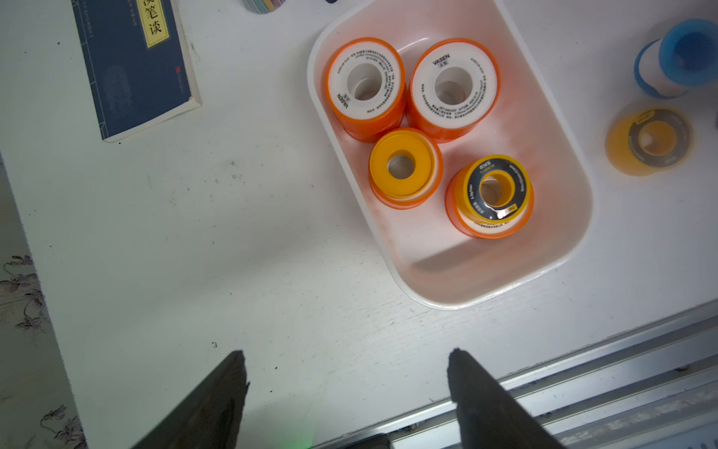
Query: Is the box at (467, 265) left or right of the robot hand?
a) right
b) left
Result: a
Query: Would the box at (467, 265) remain out ahead of the end effector after it moves 0.2m forward?
a) No
b) Yes
Result: a
